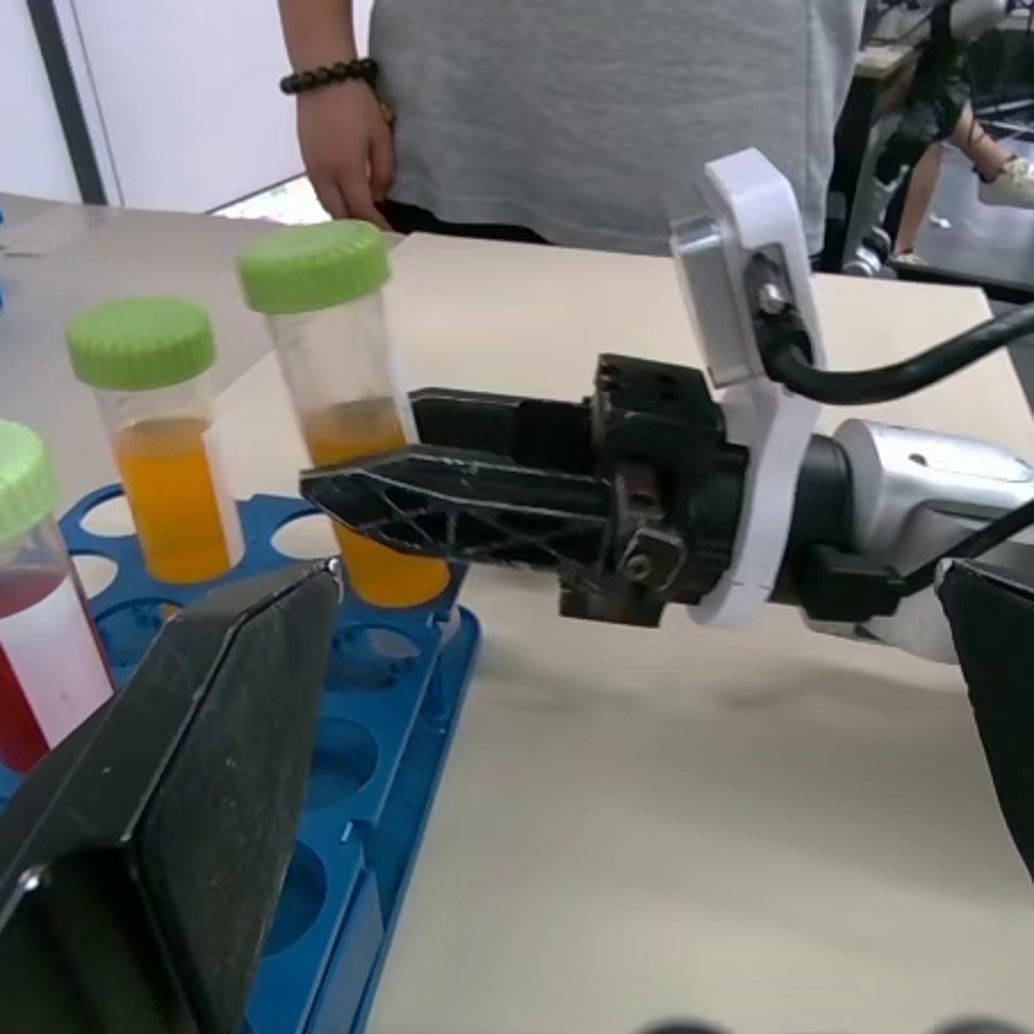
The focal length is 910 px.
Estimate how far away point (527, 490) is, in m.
0.22
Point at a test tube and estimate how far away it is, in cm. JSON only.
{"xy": [142, 351], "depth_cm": 21.9}
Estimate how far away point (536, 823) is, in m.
0.25
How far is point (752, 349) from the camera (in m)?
0.21
